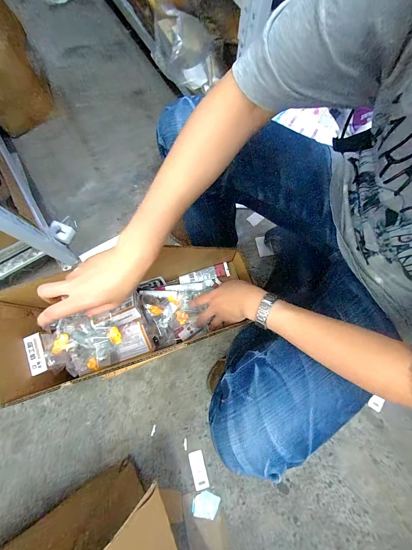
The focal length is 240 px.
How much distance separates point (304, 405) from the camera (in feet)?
0.908

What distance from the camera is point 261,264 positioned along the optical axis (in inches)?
31.24

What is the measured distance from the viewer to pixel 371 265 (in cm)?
36.8

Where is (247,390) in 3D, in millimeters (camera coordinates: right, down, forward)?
(51, 141, 292)

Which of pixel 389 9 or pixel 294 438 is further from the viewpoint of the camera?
pixel 294 438

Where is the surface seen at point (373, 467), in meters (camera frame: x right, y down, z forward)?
(0.470, 0.541, 0.673)

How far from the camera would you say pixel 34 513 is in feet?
2.114

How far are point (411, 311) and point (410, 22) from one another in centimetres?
33.0

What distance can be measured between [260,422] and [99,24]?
4.969ft

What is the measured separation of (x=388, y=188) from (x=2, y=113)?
1.220 metres

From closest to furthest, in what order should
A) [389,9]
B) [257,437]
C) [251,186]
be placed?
1. [389,9]
2. [257,437]
3. [251,186]

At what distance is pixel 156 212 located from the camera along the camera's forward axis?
27.4 centimetres

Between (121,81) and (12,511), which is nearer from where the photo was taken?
(12,511)

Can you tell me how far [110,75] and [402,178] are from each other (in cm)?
116.8

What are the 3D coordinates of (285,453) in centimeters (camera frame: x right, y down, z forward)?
(8.8, 19.6, 26.3)

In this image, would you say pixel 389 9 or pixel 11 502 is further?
pixel 11 502

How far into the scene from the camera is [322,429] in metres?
0.276

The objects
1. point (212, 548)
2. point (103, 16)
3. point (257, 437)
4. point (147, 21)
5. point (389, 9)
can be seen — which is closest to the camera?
point (389, 9)

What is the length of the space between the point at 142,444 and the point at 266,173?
2.527 feet

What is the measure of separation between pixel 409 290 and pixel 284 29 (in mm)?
351

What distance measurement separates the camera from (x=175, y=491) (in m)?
0.648

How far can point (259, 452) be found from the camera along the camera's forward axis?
0.862 feet

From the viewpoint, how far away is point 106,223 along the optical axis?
826 millimetres
